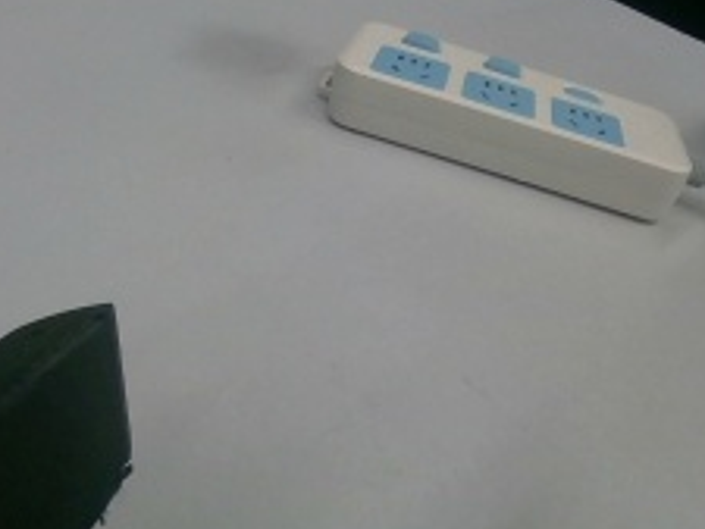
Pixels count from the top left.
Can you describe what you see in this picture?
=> A white power strip with three blue socket panels lies on a plain light grey surface, with a dark gripper finger at the lower left.
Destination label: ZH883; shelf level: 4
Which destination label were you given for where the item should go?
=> The destination label is ZH883.
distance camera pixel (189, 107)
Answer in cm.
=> 30.5
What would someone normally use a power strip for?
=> Plugging in several electrical devices
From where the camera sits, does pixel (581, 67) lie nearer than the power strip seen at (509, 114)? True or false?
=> false
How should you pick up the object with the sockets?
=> Grip its sides, without pulling the cord
